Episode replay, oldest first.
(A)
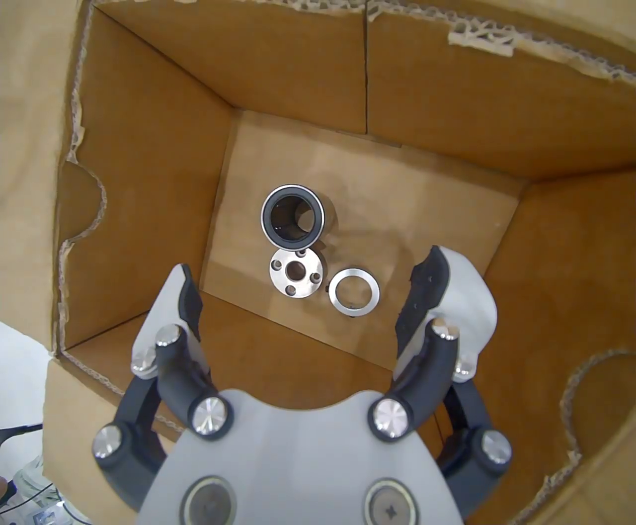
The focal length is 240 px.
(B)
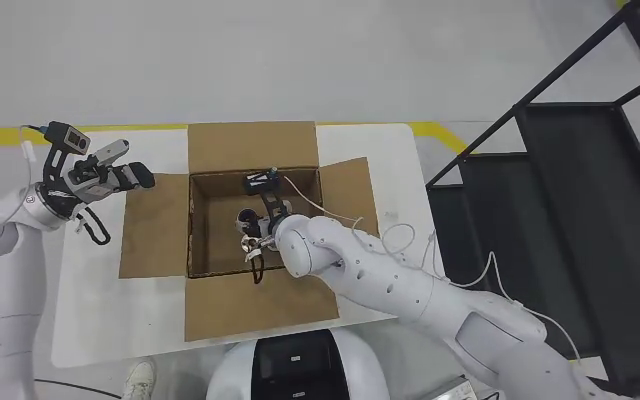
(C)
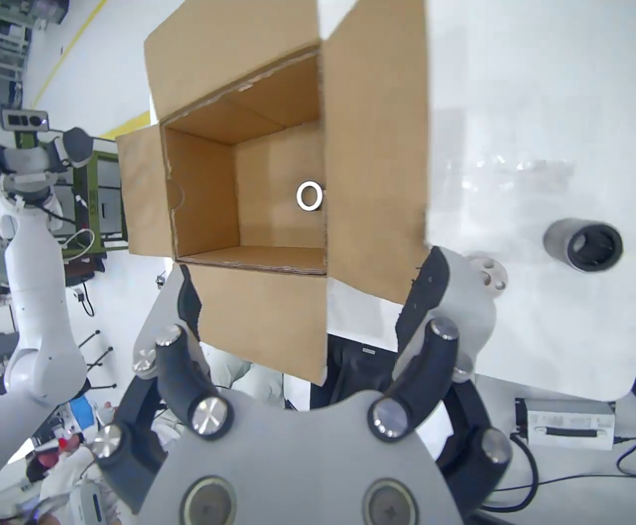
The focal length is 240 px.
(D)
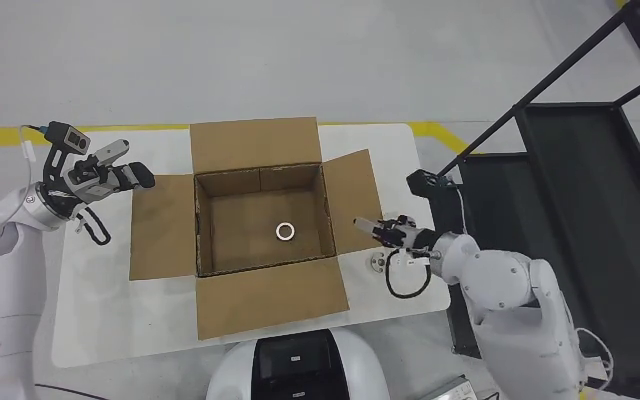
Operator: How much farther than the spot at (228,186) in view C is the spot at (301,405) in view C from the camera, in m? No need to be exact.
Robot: 0.34
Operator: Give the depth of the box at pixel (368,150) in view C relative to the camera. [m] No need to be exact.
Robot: 0.18
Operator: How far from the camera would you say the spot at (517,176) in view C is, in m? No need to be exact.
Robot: 0.28
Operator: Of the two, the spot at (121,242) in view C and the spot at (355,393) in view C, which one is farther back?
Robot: spot at (121,242) in view C
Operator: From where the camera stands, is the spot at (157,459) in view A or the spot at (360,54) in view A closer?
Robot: spot at (157,459) in view A
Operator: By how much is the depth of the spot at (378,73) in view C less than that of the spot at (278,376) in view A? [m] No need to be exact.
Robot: 0.05
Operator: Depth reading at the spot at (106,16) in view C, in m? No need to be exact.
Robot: 2.02
